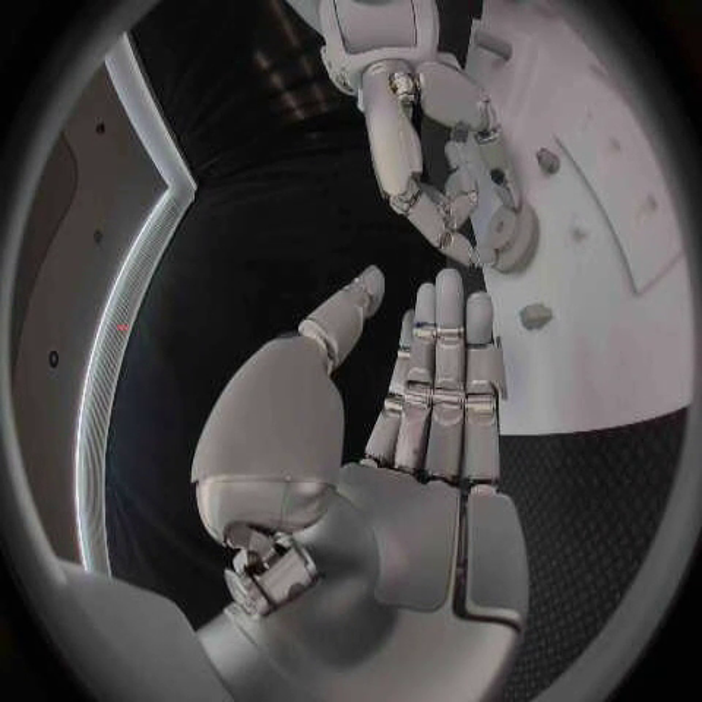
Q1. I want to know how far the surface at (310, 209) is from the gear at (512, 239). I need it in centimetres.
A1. Roughly 98.4 centimeters

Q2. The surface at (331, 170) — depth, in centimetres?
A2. Roughly 99.5 centimeters

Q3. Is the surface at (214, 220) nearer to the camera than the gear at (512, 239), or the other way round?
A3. The gear at (512, 239)

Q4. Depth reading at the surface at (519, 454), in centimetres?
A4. Roughly 14.5 centimeters

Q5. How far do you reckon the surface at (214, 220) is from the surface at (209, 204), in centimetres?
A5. Roughly 22.9 centimeters

